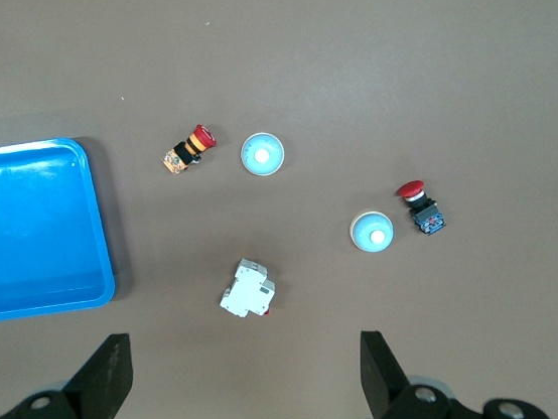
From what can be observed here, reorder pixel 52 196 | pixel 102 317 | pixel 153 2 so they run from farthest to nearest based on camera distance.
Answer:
pixel 102 317 > pixel 52 196 > pixel 153 2

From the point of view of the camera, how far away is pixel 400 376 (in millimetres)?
119

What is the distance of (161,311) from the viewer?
0.637 meters

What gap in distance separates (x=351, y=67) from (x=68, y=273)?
54.3 centimetres

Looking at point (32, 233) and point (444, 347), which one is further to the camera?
point (444, 347)

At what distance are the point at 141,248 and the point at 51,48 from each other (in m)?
0.325

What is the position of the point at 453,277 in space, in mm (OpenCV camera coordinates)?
(278, 108, 627)

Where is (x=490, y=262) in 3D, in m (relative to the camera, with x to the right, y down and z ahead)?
(0.334, 0.083, 0.622)

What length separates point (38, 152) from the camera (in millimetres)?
563

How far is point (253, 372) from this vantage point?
658 mm

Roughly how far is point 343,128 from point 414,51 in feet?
0.485

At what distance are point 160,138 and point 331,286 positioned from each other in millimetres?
353

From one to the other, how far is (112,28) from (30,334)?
20.16 inches

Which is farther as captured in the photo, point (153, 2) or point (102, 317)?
point (102, 317)

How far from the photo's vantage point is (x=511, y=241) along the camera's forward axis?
2.019 ft

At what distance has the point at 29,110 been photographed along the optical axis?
572 millimetres

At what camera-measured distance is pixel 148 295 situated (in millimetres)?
631

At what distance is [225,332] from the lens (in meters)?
0.644

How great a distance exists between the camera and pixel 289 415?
0.675m

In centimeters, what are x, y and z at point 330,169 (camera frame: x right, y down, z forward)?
(7.8, -6.1, 59.3)

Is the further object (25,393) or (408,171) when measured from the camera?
(25,393)

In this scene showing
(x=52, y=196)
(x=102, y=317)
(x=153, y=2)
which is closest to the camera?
(x=153, y=2)

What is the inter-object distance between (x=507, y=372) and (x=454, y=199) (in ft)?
1.021
